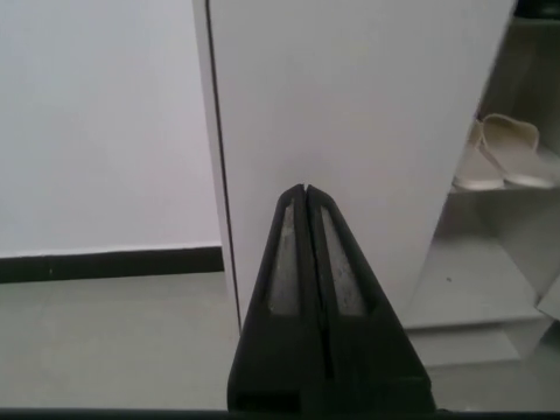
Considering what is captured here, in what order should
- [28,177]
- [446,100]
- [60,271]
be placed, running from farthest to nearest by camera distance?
[60,271], [28,177], [446,100]

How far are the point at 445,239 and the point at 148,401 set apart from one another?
22.25 inches

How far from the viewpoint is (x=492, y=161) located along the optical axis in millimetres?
501

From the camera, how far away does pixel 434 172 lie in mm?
380

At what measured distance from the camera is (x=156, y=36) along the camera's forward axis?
517mm

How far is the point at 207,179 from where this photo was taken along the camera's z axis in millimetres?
661

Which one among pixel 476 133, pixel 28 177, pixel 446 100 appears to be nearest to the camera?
pixel 446 100

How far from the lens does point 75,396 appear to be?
1.987 ft

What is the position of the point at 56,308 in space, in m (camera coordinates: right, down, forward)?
(-0.427, 0.188, 0.721)

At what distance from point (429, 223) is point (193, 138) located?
14.98 inches

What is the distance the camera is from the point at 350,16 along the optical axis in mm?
281

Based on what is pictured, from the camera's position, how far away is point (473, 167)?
0.488m

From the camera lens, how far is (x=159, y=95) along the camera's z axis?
0.566 meters

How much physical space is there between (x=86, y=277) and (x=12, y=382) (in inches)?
8.37

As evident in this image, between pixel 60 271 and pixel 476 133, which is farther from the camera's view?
pixel 60 271

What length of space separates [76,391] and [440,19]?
705mm

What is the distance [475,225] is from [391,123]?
0.466 meters

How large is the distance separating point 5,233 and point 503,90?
0.891 metres

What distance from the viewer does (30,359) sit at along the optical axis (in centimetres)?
64.9

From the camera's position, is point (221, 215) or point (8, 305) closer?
point (221, 215)

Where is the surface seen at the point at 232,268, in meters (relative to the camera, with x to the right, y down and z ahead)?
(-0.053, 0.066, 0.427)

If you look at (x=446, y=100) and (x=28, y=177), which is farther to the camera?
(x=28, y=177)

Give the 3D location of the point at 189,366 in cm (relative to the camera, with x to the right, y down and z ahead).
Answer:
(-15.3, 26.5, 64.2)
